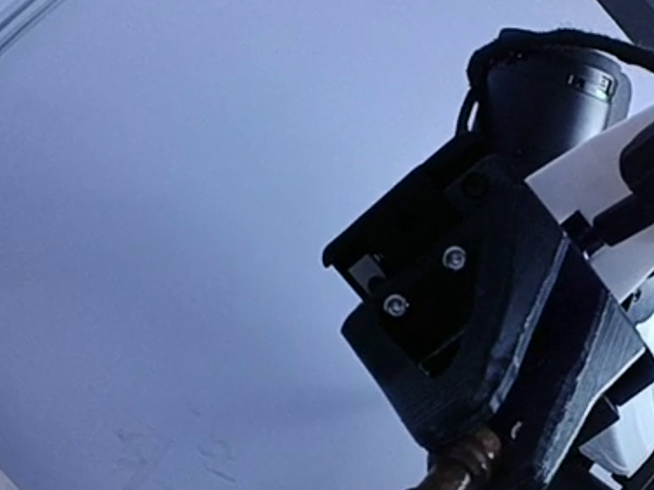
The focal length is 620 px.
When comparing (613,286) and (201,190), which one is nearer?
(613,286)

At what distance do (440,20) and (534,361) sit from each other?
68.8 cm

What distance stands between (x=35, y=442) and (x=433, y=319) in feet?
2.06

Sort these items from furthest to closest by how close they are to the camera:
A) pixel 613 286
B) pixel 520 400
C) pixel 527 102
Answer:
pixel 527 102, pixel 613 286, pixel 520 400

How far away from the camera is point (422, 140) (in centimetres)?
71.8

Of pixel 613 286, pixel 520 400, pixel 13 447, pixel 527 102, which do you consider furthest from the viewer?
pixel 13 447

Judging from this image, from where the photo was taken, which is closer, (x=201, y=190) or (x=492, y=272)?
(x=492, y=272)

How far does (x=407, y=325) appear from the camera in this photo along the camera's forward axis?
15.8 cm

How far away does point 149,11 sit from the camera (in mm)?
684

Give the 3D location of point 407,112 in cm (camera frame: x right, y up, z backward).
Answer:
(9.4, 15.8, -71.8)

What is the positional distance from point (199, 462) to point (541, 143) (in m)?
0.56

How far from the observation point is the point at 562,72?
0.23 m

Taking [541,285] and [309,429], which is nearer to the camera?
[541,285]

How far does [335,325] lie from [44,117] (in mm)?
414

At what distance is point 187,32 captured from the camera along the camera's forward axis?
2.258 ft

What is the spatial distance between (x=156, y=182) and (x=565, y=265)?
0.58 metres

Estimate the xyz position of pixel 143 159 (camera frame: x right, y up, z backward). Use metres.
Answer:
(-0.206, 0.096, -0.670)

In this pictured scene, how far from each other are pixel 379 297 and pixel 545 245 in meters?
0.05

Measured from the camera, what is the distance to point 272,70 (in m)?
0.70

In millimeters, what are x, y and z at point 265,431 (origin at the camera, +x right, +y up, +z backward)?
(-70, -207, -666)

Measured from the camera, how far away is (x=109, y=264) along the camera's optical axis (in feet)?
2.15

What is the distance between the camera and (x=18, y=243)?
642 millimetres

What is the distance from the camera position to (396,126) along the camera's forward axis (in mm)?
715
